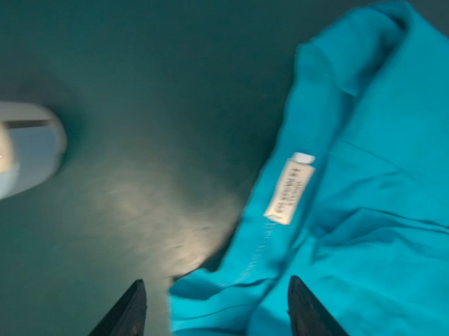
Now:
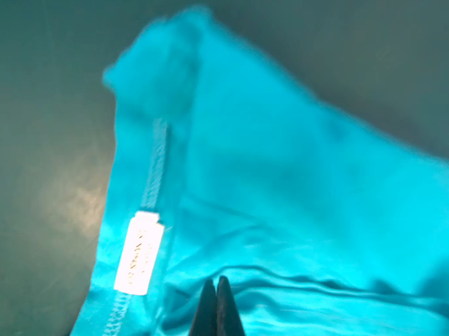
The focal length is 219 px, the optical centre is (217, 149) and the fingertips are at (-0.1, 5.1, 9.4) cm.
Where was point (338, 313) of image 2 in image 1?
out of view
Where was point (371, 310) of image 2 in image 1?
out of view
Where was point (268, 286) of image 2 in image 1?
[399, 226]
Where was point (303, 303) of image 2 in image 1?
[432, 242]
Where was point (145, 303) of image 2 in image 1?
[288, 233]
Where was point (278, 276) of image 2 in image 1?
[406, 218]
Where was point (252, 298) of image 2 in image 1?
[387, 234]
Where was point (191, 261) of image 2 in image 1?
[332, 200]
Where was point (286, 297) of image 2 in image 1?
[415, 236]
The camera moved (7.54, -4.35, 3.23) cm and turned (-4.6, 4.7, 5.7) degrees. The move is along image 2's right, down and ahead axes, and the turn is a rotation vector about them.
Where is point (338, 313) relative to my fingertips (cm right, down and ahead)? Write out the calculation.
Match in image 1: out of view, so can't triangulate
Depth ~ 12.1 cm
Right of the camera ~ 6.7 cm
Down from the camera ~ 8.5 cm
From the fingertips = (right, down, depth) - fingertips = (6.7, 8.5, 12.1) - (-0.1, 5.1, 9.4) = (6.8, 3.4, 2.7) cm
If I closed now, would that point be between the fingertips? no
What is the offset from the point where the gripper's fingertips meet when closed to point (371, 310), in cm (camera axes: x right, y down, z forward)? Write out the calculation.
Match in image 1: out of view, so can't triangulate
Depth ~ 12.1 cm
Right of the camera ~ 8.5 cm
Down from the camera ~ 8.4 cm
From the fingertips = (right, down, depth) - fingertips = (8.5, 8.4, 12.1) - (-0.1, 5.1, 9.4) = (8.6, 3.3, 2.7) cm
If I closed now, would that point be between the fingertips? no
